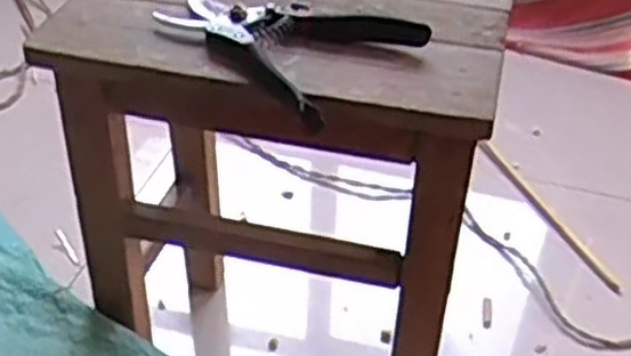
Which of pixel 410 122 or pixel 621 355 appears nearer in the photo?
pixel 410 122

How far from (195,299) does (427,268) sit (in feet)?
1.532

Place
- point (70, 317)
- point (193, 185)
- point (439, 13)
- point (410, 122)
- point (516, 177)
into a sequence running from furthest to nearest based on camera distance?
point (516, 177), point (193, 185), point (70, 317), point (439, 13), point (410, 122)

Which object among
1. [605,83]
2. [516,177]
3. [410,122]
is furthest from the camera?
[605,83]

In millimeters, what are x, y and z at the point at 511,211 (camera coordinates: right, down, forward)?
(280, 48, 1215)

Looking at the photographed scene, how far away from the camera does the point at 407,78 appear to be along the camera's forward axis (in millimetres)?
624

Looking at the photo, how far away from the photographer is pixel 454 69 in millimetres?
643

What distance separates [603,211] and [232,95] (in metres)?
0.750

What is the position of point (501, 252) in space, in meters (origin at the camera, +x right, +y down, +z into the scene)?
(0.252, 0.101, 1.151)

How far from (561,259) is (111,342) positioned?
2.065 feet

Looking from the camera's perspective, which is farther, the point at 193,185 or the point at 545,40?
the point at 545,40

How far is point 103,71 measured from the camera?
2.139 ft

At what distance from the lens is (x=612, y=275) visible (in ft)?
3.631

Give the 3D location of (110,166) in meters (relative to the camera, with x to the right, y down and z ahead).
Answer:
(-0.171, -0.010, 0.722)

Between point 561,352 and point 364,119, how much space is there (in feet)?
1.752

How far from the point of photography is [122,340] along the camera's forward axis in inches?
30.76

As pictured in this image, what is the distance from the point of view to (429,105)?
0.598 m

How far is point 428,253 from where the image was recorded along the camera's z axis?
2.251ft

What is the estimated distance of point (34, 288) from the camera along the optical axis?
2.653ft

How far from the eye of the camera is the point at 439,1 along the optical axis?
72.8 centimetres

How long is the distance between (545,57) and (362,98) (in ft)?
3.692

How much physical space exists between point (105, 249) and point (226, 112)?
0.633 ft

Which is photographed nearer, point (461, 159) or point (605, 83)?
point (461, 159)
